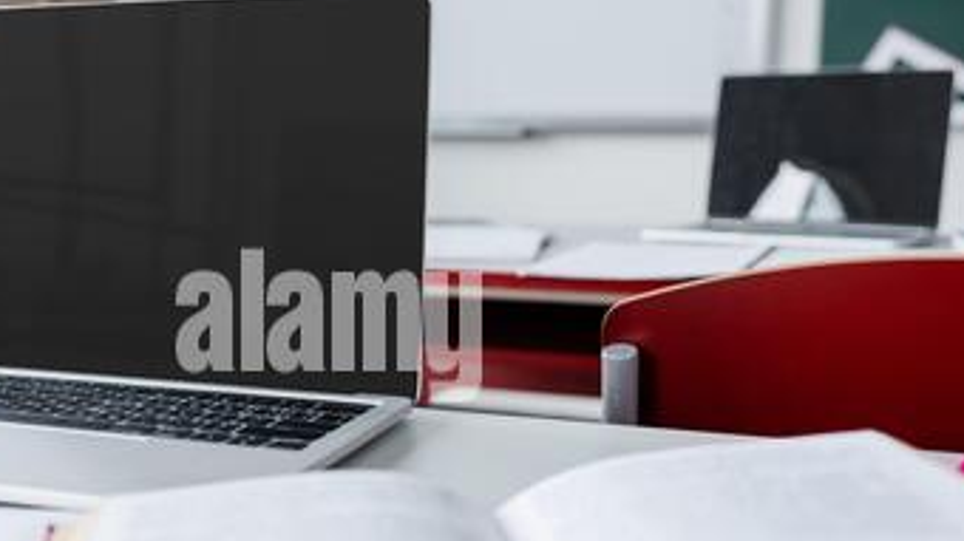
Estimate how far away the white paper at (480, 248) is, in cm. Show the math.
Endpoints: (425, 241), (546, 244)
Actual size ≈ 16.9 cm
Apparent size = √((546 − 425)² + (244 − 241)²) = 121 px
Focal length ≈ 1270 px
Depth = focal length × actual size / apparent size = 1270 × 16.9 / 121 = 177.4 cm
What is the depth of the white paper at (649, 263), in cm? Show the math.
Endpoints: (540, 260), (757, 260)
Actual size ≈ 27.3 cm
Apparent size = 757 − 540 = 217 px
Depth = focal length × actual size / apparent size = 1270 × 27.3 / 217 = 159.8 cm
